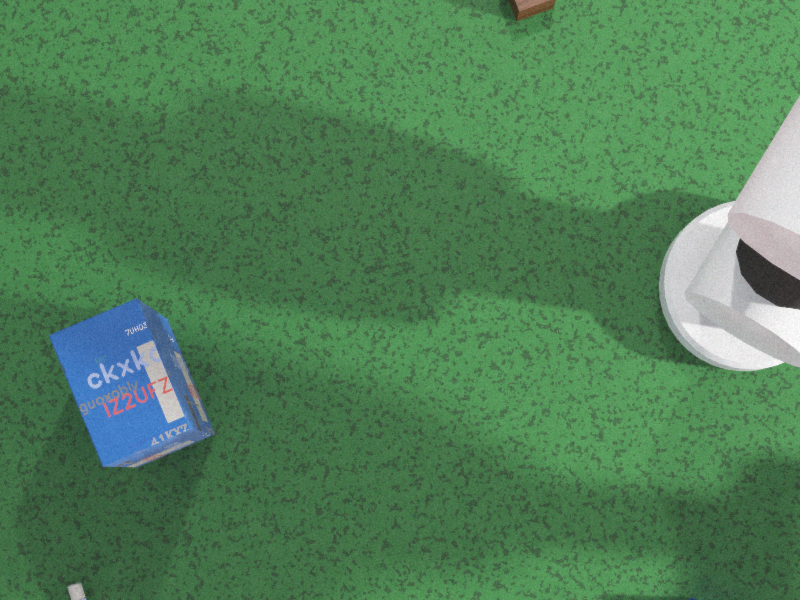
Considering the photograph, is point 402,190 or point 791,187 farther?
point 402,190

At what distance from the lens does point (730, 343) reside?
1357 millimetres

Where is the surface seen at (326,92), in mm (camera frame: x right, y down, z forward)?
(-58, -163, 1410)

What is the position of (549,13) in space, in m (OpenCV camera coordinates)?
(0.118, -0.226, 1.417)

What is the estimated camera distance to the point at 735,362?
1356mm

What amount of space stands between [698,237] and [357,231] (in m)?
0.263

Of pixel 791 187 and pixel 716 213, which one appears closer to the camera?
pixel 791 187

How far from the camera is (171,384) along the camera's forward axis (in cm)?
121.7

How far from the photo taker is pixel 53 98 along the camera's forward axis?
1.408 m

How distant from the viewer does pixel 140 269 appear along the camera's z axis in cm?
139.5

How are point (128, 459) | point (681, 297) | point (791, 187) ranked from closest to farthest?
point (791, 187) → point (128, 459) → point (681, 297)

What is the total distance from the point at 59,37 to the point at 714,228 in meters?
0.532

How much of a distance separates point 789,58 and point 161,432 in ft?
1.908

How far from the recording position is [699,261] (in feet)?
4.472

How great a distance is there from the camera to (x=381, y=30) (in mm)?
1415

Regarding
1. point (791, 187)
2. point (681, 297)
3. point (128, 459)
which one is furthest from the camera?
point (681, 297)

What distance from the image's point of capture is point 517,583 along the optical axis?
1.374 meters

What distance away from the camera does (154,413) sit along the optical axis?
47.83 inches

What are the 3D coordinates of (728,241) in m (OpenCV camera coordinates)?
(0.223, -0.040, 1.218)

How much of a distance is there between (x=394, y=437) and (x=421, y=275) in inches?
5.02

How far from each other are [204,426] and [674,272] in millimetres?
373

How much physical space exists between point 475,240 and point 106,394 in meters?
0.335
